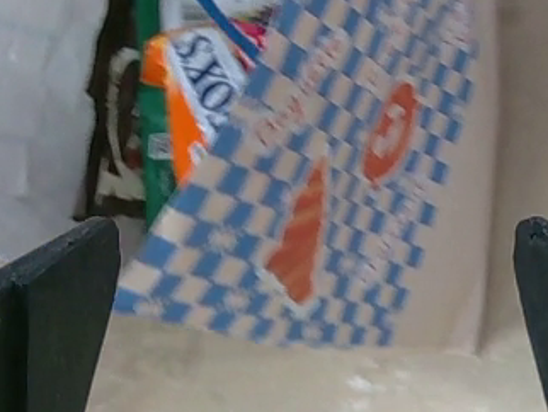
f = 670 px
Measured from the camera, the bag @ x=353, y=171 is 0.29 m away.
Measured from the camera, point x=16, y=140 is 0.45 m away.
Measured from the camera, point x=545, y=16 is 0.44 m away.
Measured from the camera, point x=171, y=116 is 0.38 m away.
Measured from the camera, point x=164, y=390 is 0.62 m away.
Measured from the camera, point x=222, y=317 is 0.27 m away.
